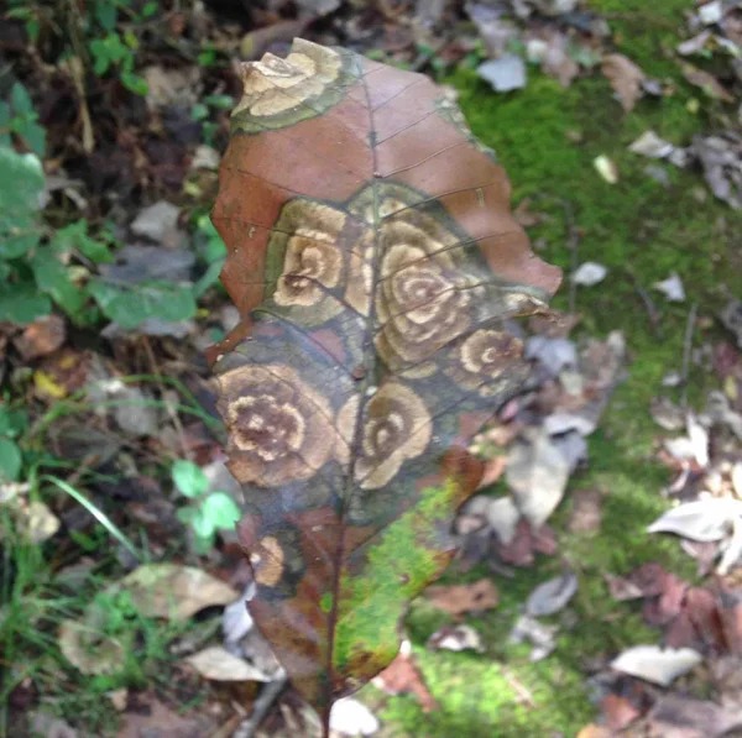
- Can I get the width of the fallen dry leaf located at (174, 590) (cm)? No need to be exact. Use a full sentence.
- The span of the fallen dry leaf located at (174, 590) from edge to edge is 3 centimetres.
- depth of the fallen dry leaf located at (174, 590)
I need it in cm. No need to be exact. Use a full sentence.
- The fallen dry leaf located at (174, 590) sits 69 centimetres from the camera.
